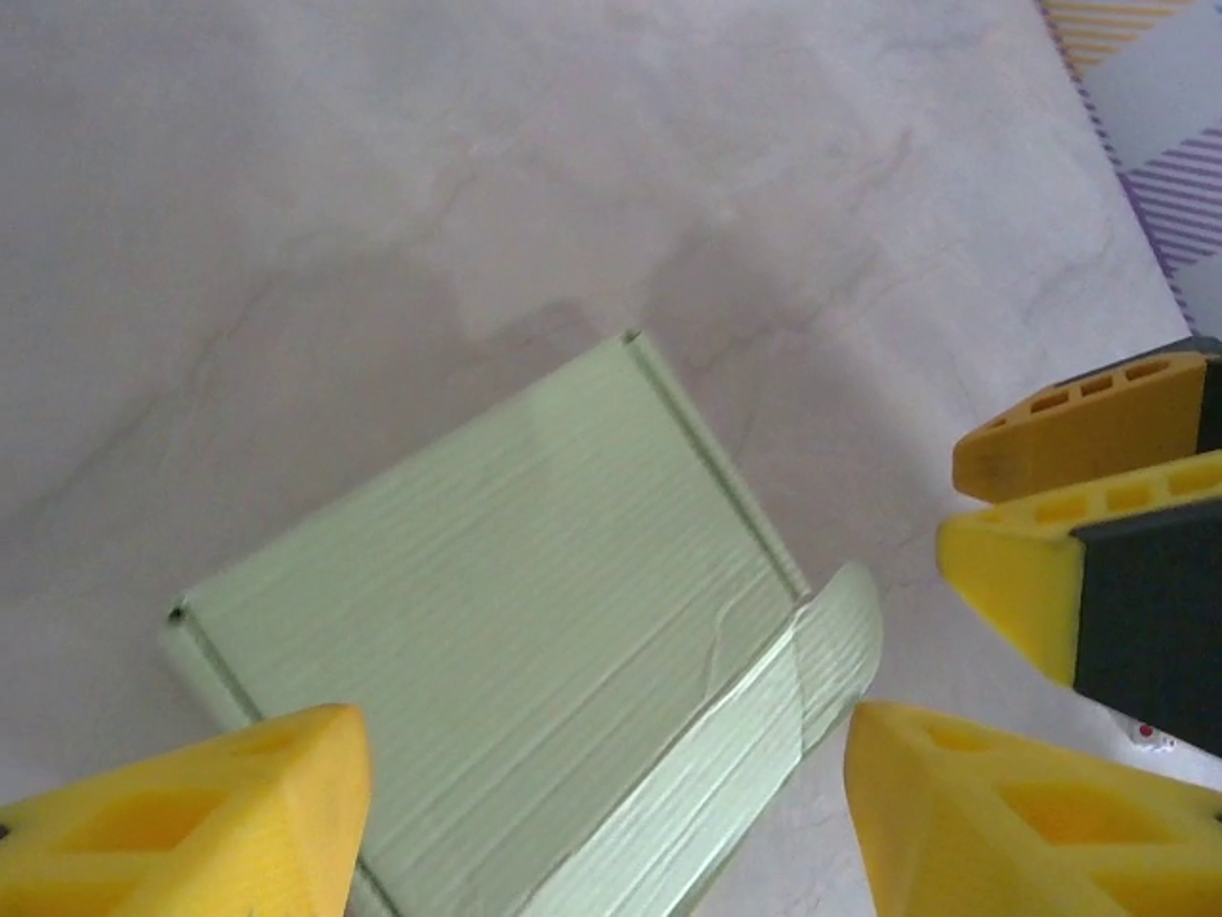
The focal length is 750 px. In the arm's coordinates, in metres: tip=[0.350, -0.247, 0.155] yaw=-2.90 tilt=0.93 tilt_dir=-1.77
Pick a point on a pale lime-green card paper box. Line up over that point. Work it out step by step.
Pale lime-green card paper box: pixel (587, 654)
Where the gripper would land: (399, 745)
Gap right in the picture ~ 0.047 m
Gap up in the picture ~ 0.022 m
Picture right, in the arm's axes = (cos(yaw), sin(yaw)) = (cos(-2.90), sin(-2.90)) = (-0.971, -0.239)
Picture up, in the arm's axes = (-sin(yaw), cos(yaw)) = (0.239, -0.971)
Move = gap right * picture right + gap up * picture up = 0.047 * (-0.971, -0.239) + 0.022 * (0.239, -0.971) = (-0.040, -0.033) m
Target = tip + move = (0.350, -0.247) + (-0.040, -0.033) = (0.310, -0.280) m
Length of the move = sqrt((-0.040)**2 + (-0.033)**2) = 0.052 m
Lined up before the move (within 0.02 m)? 0.052 >= 0.02, so no
